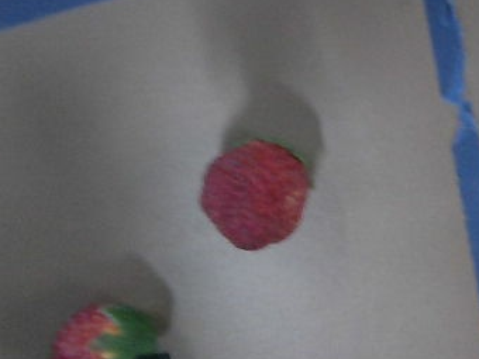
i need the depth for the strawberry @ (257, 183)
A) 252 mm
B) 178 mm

B

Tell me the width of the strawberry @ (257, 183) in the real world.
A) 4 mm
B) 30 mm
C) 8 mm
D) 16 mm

B

